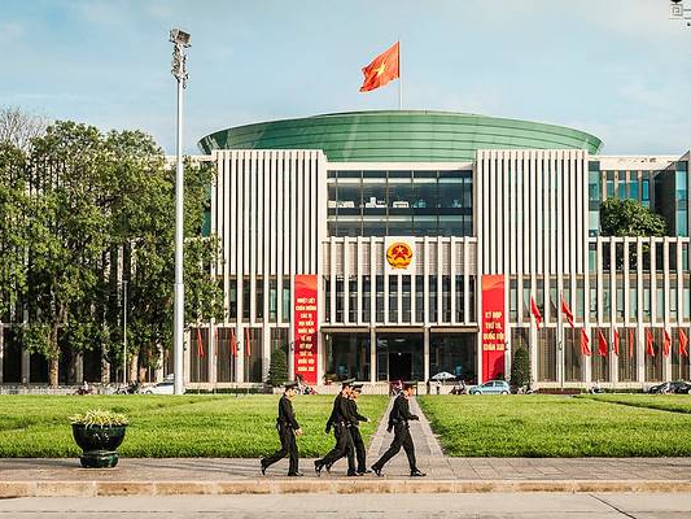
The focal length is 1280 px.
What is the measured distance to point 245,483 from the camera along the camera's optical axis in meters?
21.6

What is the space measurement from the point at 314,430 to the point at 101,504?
17286mm

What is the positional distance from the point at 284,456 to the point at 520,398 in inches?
1919

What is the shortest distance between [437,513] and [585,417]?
2680 centimetres

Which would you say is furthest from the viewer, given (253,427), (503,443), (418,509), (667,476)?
(253,427)

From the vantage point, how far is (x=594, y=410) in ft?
166

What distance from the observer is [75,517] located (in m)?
18.0

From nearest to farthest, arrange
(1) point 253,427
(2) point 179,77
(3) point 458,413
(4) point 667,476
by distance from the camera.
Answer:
(4) point 667,476, (1) point 253,427, (3) point 458,413, (2) point 179,77

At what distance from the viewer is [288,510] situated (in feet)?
61.5

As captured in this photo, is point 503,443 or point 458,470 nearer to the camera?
point 458,470

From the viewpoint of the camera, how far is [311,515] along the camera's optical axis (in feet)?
59.0

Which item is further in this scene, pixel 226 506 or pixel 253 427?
pixel 253 427

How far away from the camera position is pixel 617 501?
65.0 ft

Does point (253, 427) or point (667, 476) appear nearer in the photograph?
point (667, 476)

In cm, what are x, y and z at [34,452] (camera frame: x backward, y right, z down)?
(-2786, -674, 417)

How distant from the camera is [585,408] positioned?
53404 mm

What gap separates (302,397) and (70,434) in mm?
42087

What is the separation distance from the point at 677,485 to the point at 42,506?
34.1ft

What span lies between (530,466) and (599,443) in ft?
18.4

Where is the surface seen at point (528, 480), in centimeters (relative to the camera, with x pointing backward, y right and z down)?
(-2169, 312, 377)

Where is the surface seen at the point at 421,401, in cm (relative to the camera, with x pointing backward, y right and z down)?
(-6991, 420, 779)

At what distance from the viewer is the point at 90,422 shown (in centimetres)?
2422

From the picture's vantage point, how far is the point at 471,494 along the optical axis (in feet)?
68.9
